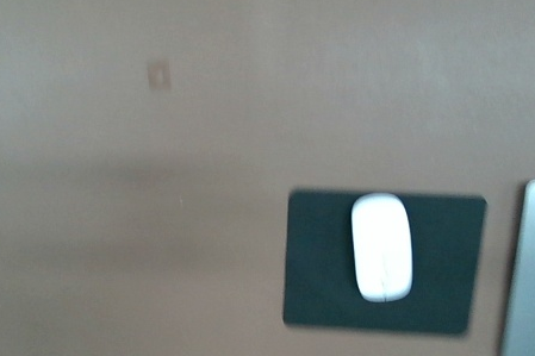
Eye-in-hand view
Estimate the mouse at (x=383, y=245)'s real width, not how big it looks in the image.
5.9 cm
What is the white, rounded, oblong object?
A computer mouse
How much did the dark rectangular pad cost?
I can't tell its price from the photo.
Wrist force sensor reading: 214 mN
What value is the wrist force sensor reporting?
The wrist force sensor reads 214 mN.
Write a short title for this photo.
Tabletop seen from above
